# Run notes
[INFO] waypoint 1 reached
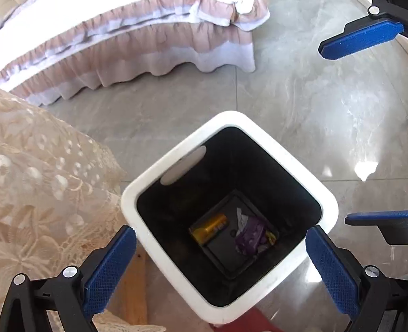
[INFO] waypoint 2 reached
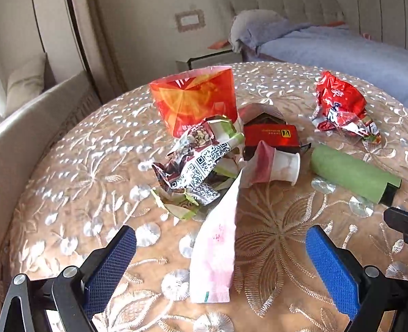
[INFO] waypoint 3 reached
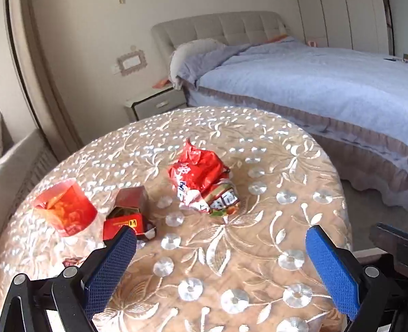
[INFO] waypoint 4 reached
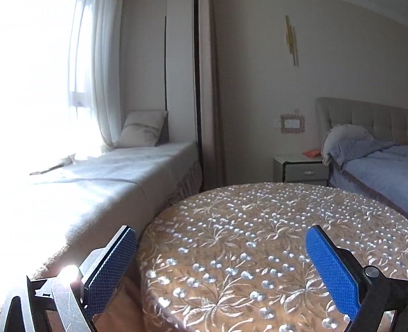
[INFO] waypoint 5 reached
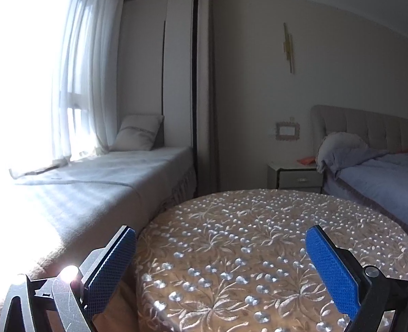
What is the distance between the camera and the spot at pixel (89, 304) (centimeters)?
5.9 cm.
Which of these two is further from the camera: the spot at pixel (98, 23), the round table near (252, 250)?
The spot at pixel (98, 23).
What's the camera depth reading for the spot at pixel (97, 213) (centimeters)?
37.5 cm.
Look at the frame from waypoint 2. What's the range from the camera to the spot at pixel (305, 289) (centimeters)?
10.4 cm.
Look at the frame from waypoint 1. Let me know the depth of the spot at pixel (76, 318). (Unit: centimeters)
4.2 cm.
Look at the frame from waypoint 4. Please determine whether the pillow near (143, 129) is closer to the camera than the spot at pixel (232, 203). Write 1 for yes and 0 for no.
0
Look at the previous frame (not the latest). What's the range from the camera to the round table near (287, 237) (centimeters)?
44.2 cm.
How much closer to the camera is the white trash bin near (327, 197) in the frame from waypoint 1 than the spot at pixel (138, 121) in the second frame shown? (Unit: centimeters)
16.4 cm.
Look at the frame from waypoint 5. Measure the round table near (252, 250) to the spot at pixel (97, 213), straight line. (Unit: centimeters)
34.0 cm.
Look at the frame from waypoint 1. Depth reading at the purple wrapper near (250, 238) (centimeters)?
44.9 cm.
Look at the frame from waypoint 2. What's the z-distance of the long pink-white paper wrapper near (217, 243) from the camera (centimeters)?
11.5 cm.
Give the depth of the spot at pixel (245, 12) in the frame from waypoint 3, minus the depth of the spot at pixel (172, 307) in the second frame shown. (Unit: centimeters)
191.7 cm.
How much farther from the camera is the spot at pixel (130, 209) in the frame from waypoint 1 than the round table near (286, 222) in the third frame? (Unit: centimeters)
4.3 cm.
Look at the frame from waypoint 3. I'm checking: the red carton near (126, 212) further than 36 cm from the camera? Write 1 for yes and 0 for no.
0
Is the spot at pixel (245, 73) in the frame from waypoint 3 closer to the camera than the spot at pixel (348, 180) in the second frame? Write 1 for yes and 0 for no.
0
